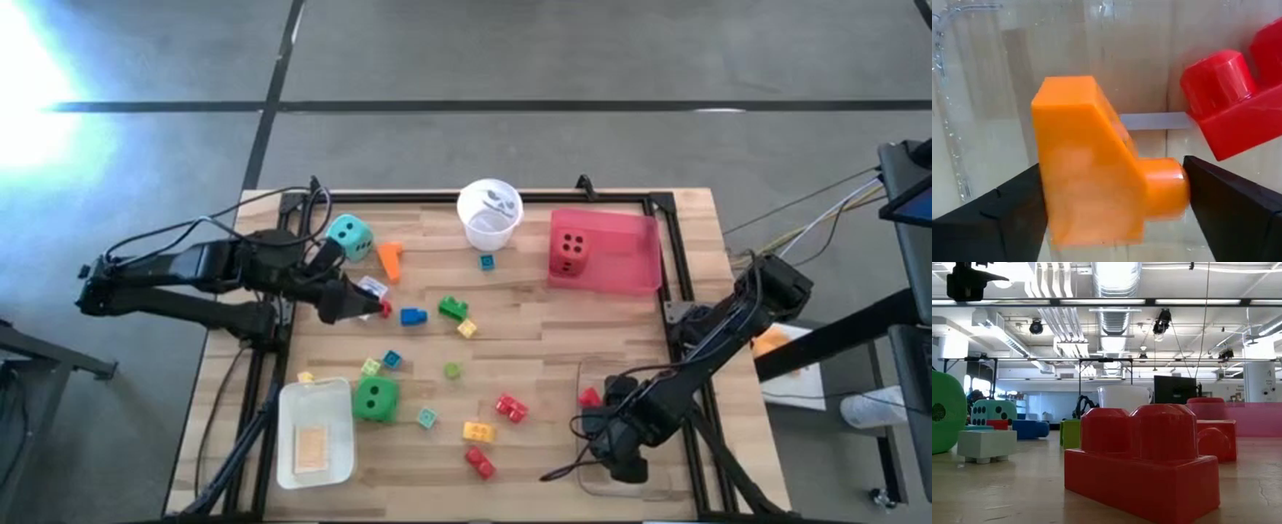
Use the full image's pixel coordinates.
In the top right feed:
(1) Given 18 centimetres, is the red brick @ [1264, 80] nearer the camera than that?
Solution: yes
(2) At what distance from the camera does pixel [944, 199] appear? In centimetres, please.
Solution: I'd estimate 16.1 centimetres.
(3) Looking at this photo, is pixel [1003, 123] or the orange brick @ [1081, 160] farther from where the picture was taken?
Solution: Pixel [1003, 123] is farther.
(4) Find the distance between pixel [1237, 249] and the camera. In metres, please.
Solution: That's 0.073 metres.
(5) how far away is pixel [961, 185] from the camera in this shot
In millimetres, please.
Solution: Its depth is about 155 millimetres.
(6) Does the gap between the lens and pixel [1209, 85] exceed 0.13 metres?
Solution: no
